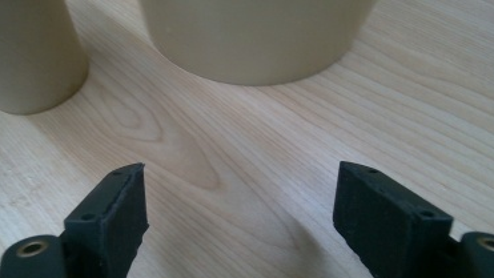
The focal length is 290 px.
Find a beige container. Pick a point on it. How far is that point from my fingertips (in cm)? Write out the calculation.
Where the fingertips would meet: pixel (238, 176), depth ≈ 11.2 cm
Beige container: pixel (256, 36), depth ≈ 12.7 cm
Forward = object depth − fingertip depth = 12.7 − 11.2 = 1.5 cm
Right of the fingertips ≈ 0.9 cm
Down from the fingertips ≈ -6.0 cm
Distance = √(forward² + right² + down²) = √(1.5² + 0.9² + (-6.0)²) = 6.2 cm
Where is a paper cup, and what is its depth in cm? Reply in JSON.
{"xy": [7, 53], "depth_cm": 11.7}
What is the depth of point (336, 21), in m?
0.13
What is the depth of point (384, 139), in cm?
13.6
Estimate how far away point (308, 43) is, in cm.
13.4
